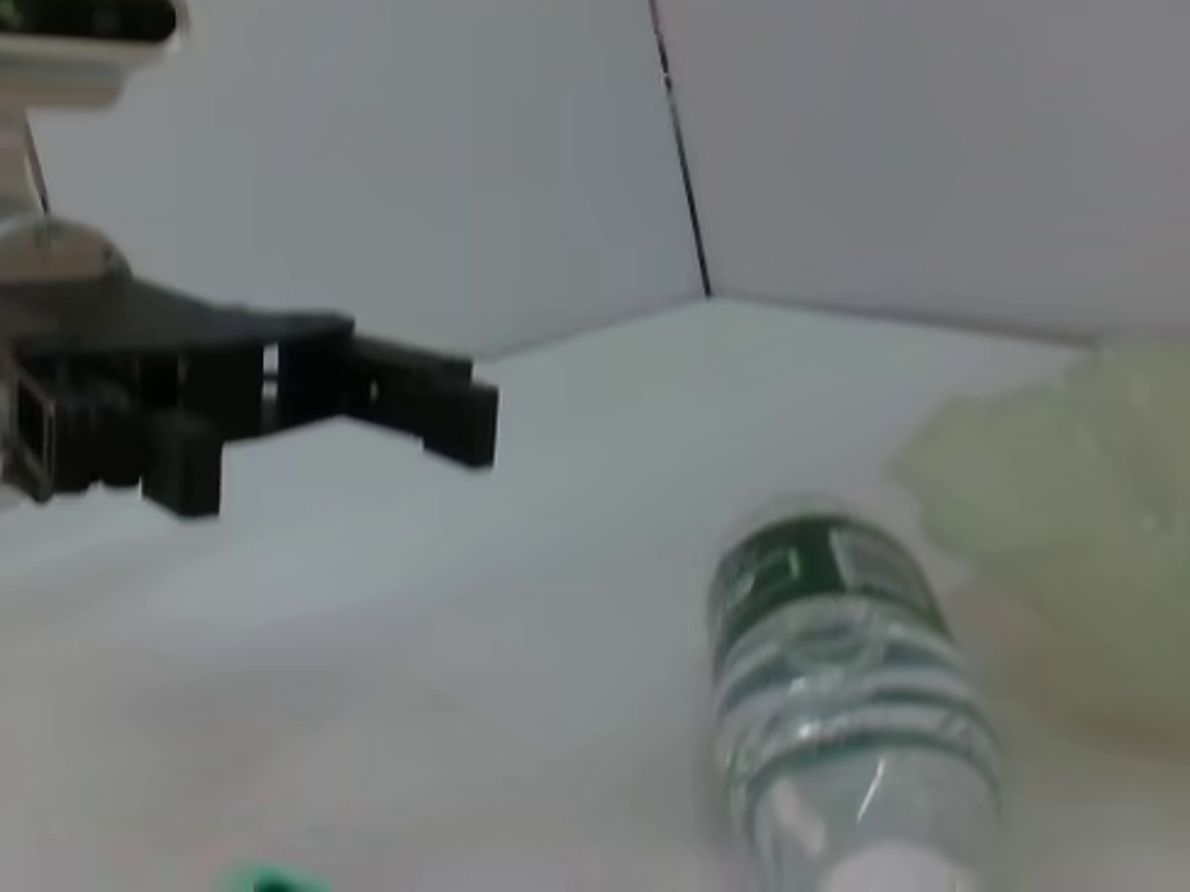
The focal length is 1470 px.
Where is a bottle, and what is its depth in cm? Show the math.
Pixel: (857, 756)
Edges: (715, 694), (976, 694)
Size in pixels = 976 - 715 = 261 px
Physical size ≈ 5.5 cm
Depth = focal length * physical size / size in pixels = 1470 * 5.5 / 261 = 31.0 cm
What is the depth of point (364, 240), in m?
0.895
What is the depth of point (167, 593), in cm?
62.4
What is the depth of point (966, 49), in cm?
73.1
